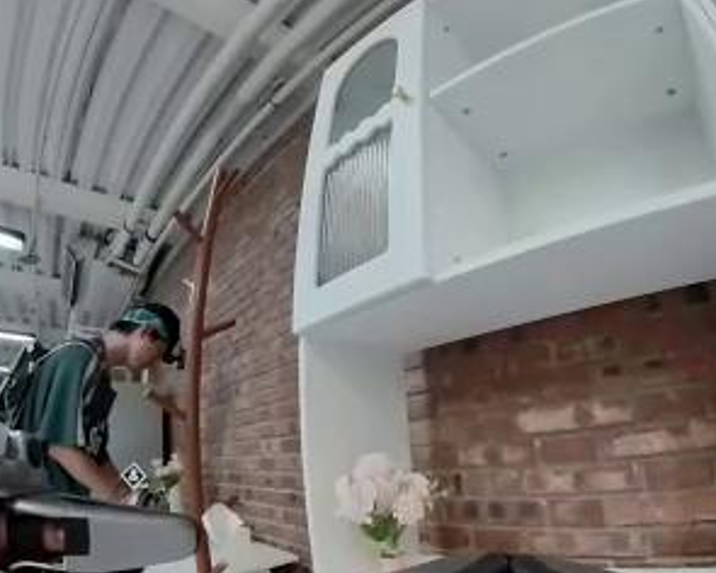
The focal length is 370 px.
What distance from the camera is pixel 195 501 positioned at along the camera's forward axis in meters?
0.708

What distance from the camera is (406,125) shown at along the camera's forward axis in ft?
1.899

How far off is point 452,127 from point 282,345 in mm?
1003

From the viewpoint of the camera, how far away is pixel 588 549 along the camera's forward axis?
1.423 ft

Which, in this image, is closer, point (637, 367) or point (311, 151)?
point (637, 367)

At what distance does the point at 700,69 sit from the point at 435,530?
3.198 feet

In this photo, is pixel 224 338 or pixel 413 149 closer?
pixel 413 149

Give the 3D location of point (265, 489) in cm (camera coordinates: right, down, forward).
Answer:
(-38.7, 71.9, 130.9)

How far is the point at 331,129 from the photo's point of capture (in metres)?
0.792

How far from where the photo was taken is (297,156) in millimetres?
1757

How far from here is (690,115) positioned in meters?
0.452

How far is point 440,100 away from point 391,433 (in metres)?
0.609

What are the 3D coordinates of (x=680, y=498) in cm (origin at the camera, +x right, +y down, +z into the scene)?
(47.3, 31.6, 34.7)

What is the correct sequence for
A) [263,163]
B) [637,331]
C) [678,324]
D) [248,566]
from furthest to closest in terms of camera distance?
[263,163]
[248,566]
[637,331]
[678,324]

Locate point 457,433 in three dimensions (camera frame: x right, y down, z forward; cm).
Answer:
(19.6, 30.7, 71.8)

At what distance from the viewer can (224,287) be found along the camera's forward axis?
205.1 cm

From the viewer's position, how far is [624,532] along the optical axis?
39.7 cm

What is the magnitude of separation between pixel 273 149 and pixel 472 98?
1654 millimetres

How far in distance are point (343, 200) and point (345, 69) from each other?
1.252ft

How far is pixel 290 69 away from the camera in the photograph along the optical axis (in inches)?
64.84

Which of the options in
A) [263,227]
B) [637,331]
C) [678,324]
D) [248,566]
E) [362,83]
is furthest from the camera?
[263,227]

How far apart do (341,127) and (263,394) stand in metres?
1.034

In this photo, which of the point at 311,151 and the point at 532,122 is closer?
the point at 532,122
